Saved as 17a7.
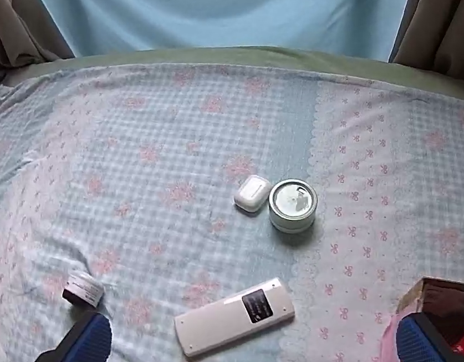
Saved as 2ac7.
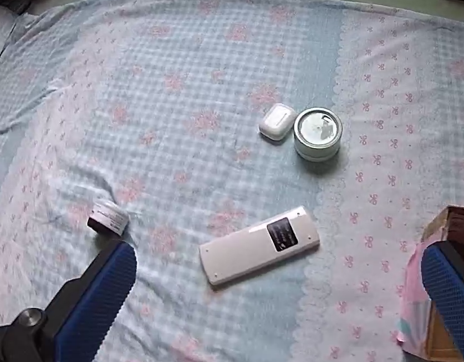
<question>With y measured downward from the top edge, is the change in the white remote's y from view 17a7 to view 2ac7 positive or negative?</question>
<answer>negative</answer>
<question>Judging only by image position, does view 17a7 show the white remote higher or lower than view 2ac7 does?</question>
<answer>lower</answer>
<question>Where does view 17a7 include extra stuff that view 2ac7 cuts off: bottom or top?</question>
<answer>top</answer>
